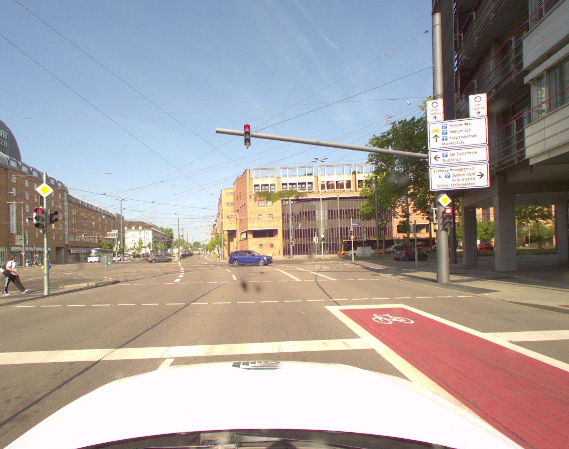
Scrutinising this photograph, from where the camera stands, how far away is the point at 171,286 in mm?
12399

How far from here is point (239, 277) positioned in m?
17.2

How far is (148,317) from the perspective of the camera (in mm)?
6431

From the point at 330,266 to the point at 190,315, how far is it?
20.0 metres

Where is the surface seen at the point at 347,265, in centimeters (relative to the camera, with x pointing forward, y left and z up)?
(2663, -539, -363)

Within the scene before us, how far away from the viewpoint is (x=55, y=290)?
39.2 ft

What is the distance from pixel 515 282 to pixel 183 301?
39.7 feet

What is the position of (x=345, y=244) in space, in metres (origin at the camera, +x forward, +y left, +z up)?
(51.88, -10.17, -3.54)

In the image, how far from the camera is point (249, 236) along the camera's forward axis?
68379 millimetres

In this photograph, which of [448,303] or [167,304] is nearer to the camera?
[167,304]

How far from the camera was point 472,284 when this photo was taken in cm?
1230

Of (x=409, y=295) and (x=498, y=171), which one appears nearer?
(x=409, y=295)

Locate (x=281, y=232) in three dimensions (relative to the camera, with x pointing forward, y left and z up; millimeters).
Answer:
(67262, 1044, -1887)

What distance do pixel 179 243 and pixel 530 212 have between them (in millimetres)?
67614

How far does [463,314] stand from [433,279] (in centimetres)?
804

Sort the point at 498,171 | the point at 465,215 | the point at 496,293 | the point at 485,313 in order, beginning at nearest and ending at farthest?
1. the point at 485,313
2. the point at 496,293
3. the point at 498,171
4. the point at 465,215

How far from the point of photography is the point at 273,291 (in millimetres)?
10910

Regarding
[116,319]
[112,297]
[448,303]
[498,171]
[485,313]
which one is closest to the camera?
[116,319]

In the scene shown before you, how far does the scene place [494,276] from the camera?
46.9 ft

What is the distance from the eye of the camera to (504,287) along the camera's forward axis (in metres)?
11.2

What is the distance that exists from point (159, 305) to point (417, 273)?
49.6ft

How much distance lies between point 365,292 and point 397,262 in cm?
1987

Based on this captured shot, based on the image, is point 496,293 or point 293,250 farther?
point 293,250
